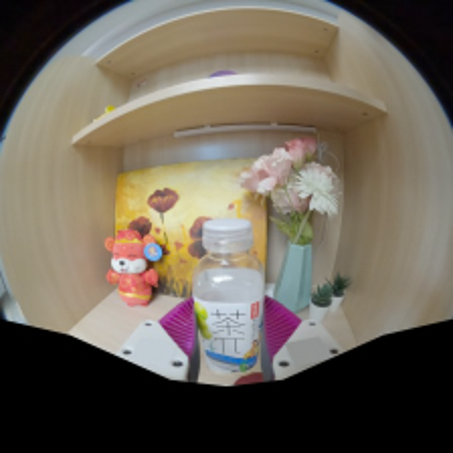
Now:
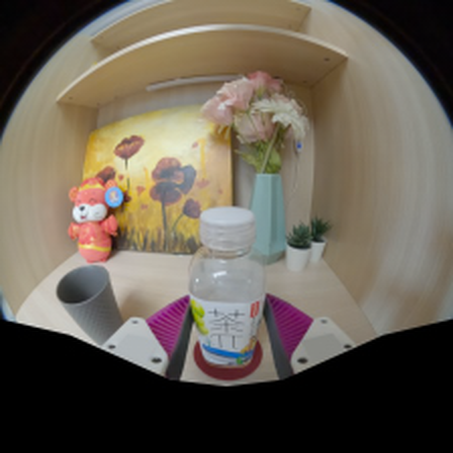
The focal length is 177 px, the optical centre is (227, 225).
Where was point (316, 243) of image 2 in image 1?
[336, 298]
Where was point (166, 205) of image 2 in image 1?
hidden
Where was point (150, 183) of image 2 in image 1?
[188, 240]
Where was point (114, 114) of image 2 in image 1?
[141, 156]
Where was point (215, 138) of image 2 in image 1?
[251, 200]
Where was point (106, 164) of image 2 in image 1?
[140, 214]
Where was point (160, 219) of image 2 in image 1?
hidden
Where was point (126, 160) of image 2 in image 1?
[161, 214]
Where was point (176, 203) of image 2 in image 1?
hidden
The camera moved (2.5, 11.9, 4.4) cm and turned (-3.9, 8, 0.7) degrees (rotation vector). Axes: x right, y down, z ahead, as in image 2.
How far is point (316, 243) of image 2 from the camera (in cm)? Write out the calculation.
Match in image 1: (336, 298)
Lens distortion: too large to triangulate
Estimated depth ≈ 38.0 cm
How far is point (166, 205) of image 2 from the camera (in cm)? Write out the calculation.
Match in image 1: hidden, so can't triangulate
Estimated depth ≈ 42.0 cm
